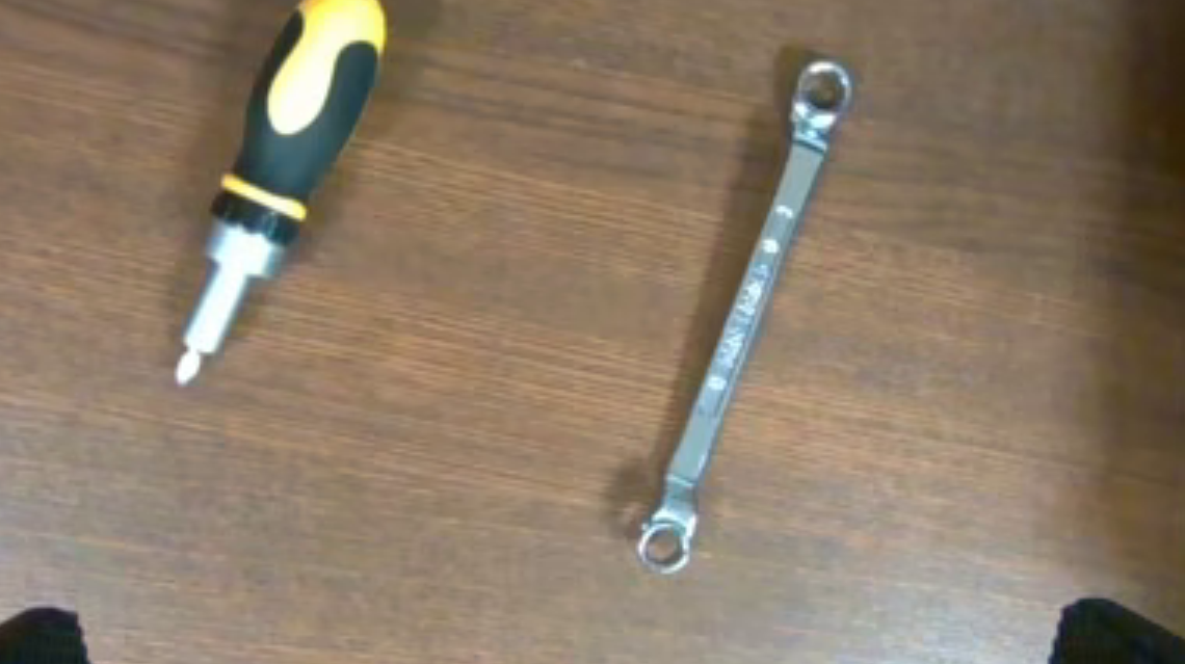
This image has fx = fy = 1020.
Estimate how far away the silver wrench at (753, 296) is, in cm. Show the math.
True size ≈ 17.0 cm
Edges: (659, 573), (834, 62)
Size in pixels = √((834 - 659)² + (573 - 62)²) = 540 px
Depth = focal length · true size / size in pixels = 1020 · 17.0 / 540 = 32.1 cm
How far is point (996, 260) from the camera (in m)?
0.33
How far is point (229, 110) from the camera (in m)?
0.30
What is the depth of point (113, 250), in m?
0.29
